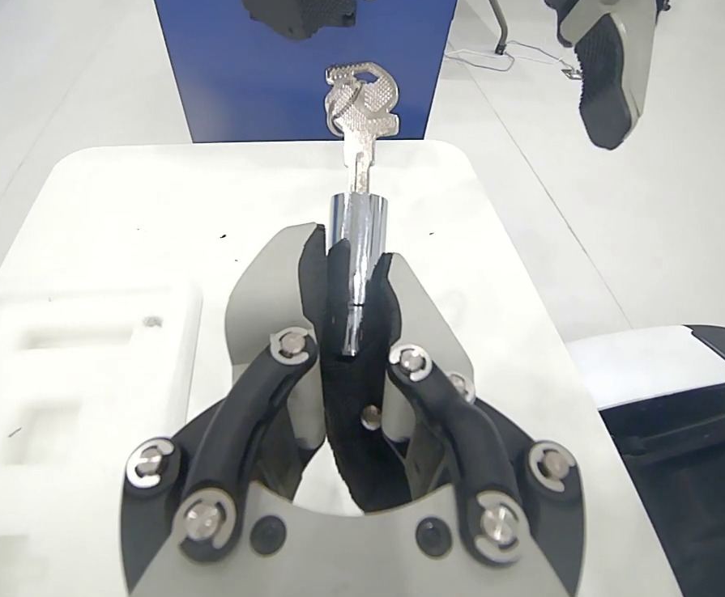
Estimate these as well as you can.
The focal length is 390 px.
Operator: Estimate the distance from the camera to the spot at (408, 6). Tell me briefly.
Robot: Approximately 48.1 centimetres.
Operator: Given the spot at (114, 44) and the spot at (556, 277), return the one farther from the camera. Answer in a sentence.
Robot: The spot at (114, 44) is more distant.
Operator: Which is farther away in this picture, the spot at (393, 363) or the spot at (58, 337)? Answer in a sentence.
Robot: I think the spot at (58, 337).
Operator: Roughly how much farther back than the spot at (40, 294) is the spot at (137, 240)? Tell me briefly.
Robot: Around 8.3 centimetres, I think.
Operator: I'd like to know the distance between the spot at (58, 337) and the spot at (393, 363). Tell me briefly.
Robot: Roughly 37.7 centimetres.
